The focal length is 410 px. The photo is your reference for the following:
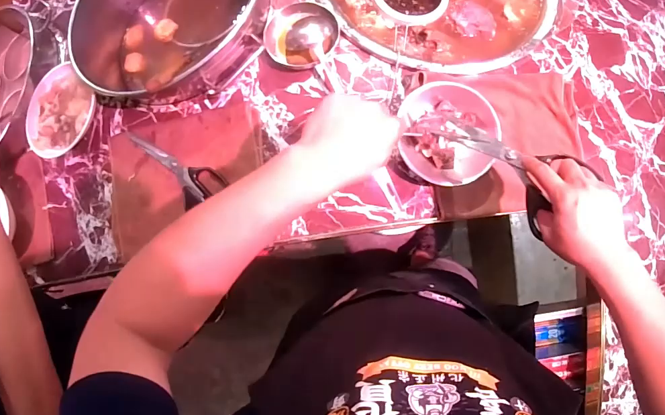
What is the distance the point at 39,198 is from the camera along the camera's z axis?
26.47 inches

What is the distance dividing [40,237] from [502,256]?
139.3 centimetres

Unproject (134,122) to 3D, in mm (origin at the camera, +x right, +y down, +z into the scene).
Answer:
(-351, -161, 661)

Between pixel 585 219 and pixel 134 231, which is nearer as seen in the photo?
pixel 585 219

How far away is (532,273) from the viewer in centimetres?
135.8

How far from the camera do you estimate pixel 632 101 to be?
1.970ft

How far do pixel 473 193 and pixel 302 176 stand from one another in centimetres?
34.6

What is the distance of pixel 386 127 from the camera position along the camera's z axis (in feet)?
1.250

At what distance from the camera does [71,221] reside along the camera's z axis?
66.5 centimetres

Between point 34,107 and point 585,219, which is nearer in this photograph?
point 585,219

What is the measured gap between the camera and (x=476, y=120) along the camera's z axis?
58.5 centimetres

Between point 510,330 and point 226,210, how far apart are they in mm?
530

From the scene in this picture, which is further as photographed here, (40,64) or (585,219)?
(40,64)

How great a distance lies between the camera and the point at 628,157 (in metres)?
0.597

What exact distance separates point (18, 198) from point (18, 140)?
12.0 cm

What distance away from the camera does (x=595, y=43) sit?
2.003 ft

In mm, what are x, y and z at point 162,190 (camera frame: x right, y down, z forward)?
(-281, -35, 643)

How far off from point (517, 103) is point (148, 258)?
580 mm

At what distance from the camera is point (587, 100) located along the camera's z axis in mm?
608

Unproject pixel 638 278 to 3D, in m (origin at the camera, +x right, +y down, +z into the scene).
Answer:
(0.309, 0.061, 0.328)

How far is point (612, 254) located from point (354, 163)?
275 millimetres
